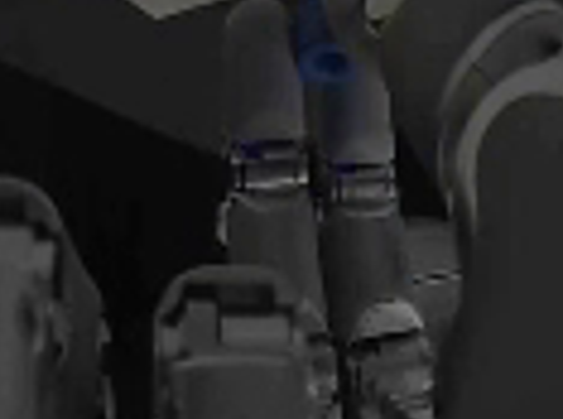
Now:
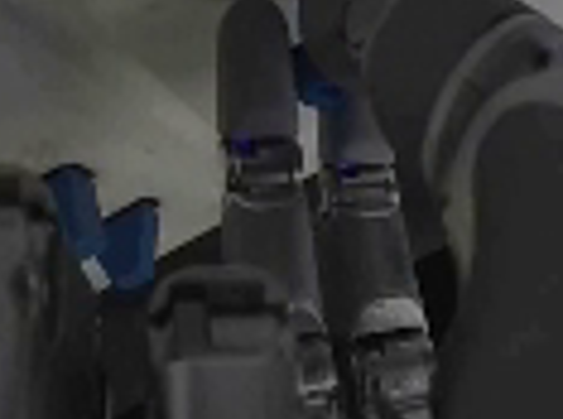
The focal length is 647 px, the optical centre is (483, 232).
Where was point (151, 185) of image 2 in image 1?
out of view
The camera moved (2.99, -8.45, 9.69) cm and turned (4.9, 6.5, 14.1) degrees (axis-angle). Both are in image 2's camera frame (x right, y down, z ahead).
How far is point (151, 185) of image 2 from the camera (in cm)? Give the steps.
In image 1: out of view, so can't triangulate
Depth by eye ≈ 17.7 cm
